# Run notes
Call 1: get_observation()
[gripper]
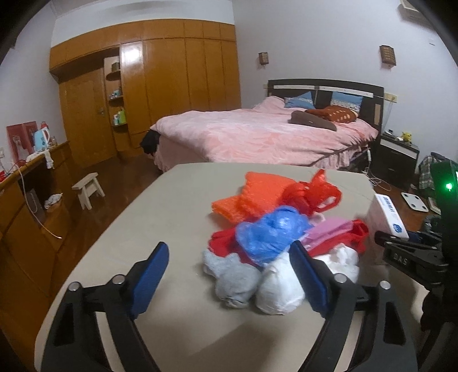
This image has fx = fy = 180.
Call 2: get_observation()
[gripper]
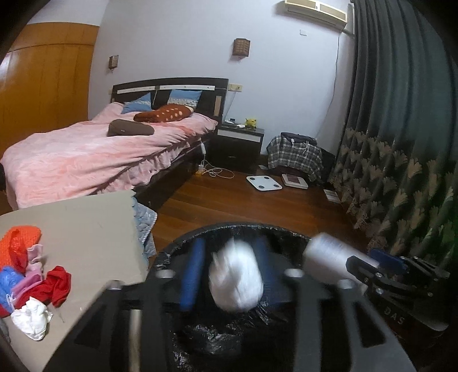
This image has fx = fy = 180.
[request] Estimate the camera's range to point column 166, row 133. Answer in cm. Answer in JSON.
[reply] {"result_cm": 109.3}
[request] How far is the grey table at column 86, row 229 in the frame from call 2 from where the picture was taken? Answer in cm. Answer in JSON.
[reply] {"result_cm": 26.5}
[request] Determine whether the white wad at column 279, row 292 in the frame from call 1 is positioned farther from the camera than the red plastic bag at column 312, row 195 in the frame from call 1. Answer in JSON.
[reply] {"result": false}
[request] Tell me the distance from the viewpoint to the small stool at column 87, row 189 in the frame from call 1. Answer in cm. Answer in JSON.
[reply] {"result_cm": 127.2}
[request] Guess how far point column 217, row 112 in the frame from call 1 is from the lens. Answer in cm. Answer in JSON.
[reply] {"result_cm": 175.3}
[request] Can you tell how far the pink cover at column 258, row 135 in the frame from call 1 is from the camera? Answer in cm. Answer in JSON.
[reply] {"result_cm": 68.9}
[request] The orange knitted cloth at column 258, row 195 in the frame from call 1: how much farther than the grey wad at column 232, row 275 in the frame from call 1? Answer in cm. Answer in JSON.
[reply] {"result_cm": 9.8}
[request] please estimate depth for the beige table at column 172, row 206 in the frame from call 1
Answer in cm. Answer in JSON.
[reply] {"result_cm": 32.6}
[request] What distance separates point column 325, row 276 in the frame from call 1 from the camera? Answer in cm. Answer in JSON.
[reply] {"result_cm": 6.9}
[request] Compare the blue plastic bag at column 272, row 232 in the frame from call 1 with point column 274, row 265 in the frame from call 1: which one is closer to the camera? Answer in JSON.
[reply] {"result": "point column 274, row 265 in the frame from call 1"}
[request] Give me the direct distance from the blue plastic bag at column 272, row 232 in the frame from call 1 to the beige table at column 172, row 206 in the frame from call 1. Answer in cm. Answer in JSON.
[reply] {"result_cm": 21.3}
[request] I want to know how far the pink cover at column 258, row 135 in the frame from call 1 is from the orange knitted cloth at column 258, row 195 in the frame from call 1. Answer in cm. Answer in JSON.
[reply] {"result_cm": 51.8}
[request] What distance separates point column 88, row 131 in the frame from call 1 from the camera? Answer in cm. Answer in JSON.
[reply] {"result_cm": 225.8}
